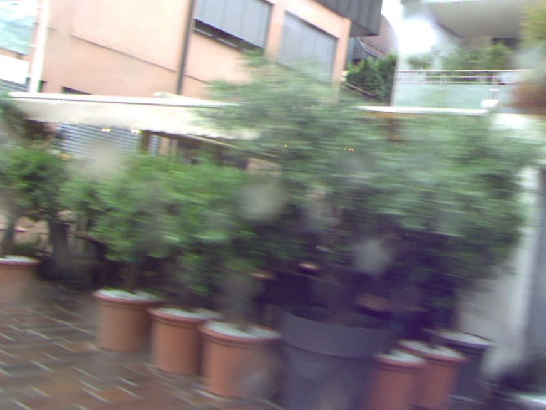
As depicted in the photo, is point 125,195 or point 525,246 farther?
point 525,246

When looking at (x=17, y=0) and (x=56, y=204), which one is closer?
(x=56, y=204)

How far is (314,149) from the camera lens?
3.83 metres

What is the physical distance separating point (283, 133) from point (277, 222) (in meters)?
0.77

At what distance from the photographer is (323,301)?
530cm

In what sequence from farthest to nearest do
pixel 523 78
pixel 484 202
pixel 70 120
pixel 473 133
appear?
pixel 70 120 > pixel 523 78 > pixel 473 133 > pixel 484 202

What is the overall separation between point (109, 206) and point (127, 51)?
9722 millimetres

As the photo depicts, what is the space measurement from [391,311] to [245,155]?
7.55 feet

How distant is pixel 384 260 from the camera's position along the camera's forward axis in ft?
12.5

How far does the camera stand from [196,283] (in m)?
5.25

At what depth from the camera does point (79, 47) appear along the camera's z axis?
43.9 feet

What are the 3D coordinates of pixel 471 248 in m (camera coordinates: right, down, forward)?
(1.62, 0.35, 4.88)

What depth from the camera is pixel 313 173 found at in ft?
12.0

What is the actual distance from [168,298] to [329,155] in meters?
5.65

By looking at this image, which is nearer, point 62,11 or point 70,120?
point 70,120

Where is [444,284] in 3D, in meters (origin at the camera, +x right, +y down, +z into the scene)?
(1.29, 0.58, 4.53)

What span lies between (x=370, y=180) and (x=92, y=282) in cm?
587

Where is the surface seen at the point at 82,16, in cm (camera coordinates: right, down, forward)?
(-369, -362, 1344)

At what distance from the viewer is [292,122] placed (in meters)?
3.71

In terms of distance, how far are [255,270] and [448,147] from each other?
5.06ft

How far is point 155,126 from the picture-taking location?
6086 mm

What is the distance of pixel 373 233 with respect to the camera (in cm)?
454

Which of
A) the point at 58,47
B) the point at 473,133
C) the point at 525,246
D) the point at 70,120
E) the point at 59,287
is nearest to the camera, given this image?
the point at 473,133
